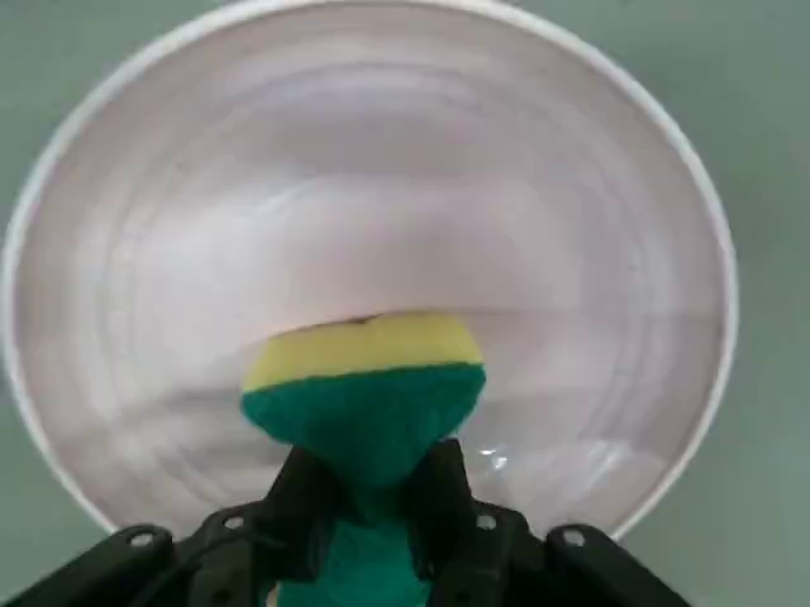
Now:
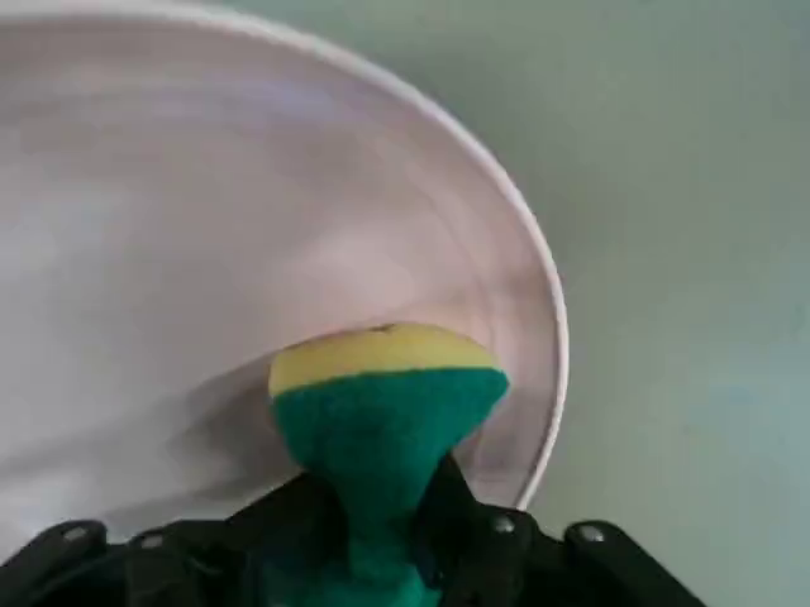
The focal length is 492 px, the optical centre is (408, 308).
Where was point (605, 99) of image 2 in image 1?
out of view
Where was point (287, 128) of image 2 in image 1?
[492, 102]
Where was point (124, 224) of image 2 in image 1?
[346, 175]
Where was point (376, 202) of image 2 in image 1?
[558, 176]
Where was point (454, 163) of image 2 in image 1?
[643, 143]
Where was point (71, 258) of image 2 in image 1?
[303, 199]
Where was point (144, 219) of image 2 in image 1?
[362, 172]
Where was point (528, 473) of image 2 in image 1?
[668, 465]
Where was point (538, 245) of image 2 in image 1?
[719, 230]
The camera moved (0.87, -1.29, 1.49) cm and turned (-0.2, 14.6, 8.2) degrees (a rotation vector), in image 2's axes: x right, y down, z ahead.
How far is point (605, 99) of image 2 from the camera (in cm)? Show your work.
In image 1: out of view, so can't triangulate
Depth by eye ≈ 14.1 cm
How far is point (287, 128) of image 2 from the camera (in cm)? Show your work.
In image 1: (492, 102)
Lens distortion: small
Without the rotation = (492, 102) rotated by (0.2, -14.6, -8.2) degrees = (336, 100)
Disparity in x = 336 - 287 = 49 px
Pixels from centre = 336 - 408 = -72 px
Depth = (focal length · move right - pixels from centre · move ahead) / disparity = (492 · 0.87 - (-72) · 1.49) / 49 = (428.04 - (-107.28)) / 49 = 535.32 / 49 = 10.9 cm
